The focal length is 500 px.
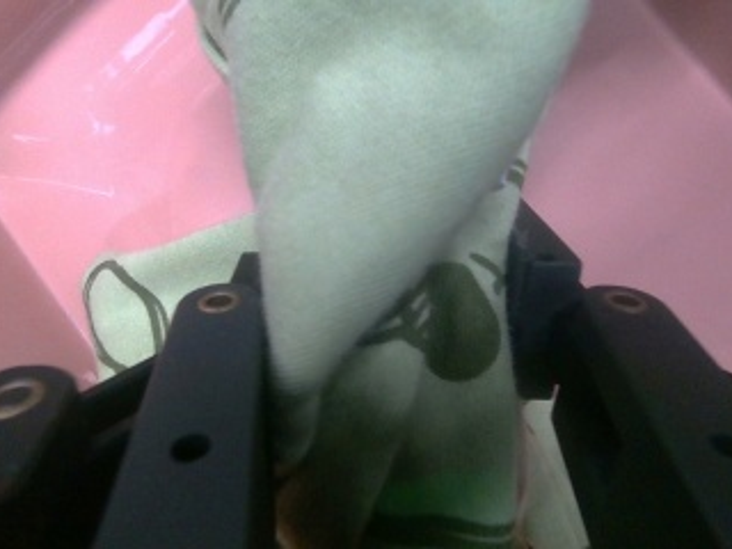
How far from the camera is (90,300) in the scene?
0.444 ft

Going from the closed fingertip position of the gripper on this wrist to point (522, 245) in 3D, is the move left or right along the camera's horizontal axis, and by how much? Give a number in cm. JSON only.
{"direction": "right", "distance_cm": 2.2}

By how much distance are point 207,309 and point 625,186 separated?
10.3 centimetres

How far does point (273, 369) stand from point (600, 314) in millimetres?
50

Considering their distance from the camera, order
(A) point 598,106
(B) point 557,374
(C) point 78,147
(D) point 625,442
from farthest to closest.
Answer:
(C) point 78,147 → (A) point 598,106 → (B) point 557,374 → (D) point 625,442

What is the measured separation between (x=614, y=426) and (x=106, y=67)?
155mm

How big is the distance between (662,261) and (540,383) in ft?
0.187

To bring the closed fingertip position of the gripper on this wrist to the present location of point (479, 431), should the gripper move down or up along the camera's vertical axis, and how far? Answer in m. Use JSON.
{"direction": "down", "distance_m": 0.030}

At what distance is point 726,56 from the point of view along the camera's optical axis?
112mm

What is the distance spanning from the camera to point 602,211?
0.403 feet

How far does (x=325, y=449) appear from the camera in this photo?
7.9 cm

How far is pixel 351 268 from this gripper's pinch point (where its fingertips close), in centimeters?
4.0

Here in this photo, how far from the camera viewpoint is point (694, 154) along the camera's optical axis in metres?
0.120

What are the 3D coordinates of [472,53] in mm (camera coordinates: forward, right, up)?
(62, 13, 28)

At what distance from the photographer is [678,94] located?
0.394 ft

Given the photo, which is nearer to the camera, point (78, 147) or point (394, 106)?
point (394, 106)

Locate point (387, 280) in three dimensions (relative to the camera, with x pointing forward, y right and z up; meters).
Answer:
(0.070, 0.003, -0.001)

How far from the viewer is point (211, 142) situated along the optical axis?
139 millimetres

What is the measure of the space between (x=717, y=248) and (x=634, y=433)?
8.3cm

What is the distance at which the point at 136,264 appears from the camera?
13.1 centimetres

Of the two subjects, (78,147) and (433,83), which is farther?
(78,147)

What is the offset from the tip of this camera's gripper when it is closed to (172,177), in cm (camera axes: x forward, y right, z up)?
(3.3, -5.9, 2.3)

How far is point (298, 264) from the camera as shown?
7.0 centimetres

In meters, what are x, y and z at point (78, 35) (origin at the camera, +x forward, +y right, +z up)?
(0.143, -0.084, 0.070)

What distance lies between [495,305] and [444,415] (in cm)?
2.0

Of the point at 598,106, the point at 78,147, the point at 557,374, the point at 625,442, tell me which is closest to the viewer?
the point at 625,442

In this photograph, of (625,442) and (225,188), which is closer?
(625,442)
